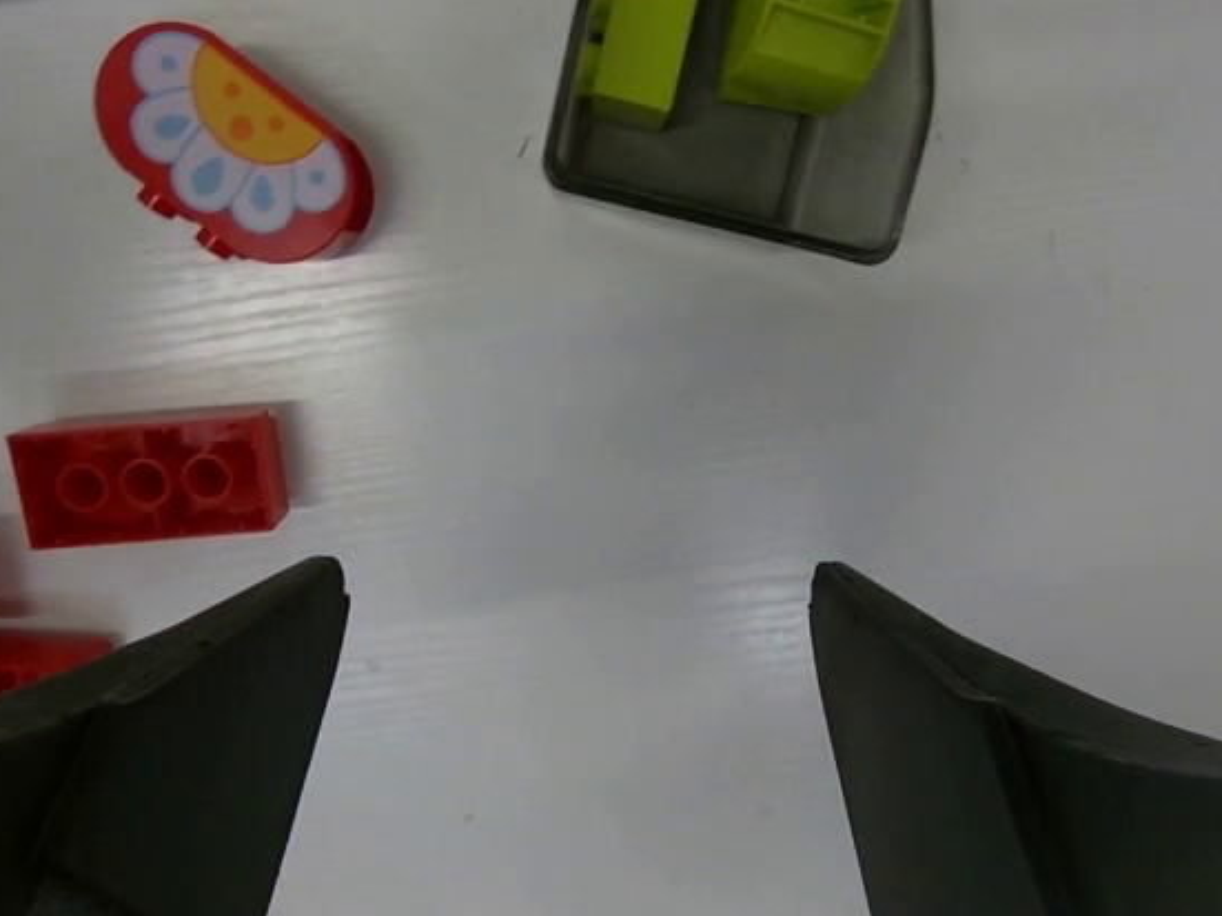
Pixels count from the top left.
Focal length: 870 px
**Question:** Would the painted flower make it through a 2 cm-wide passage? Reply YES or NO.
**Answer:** NO

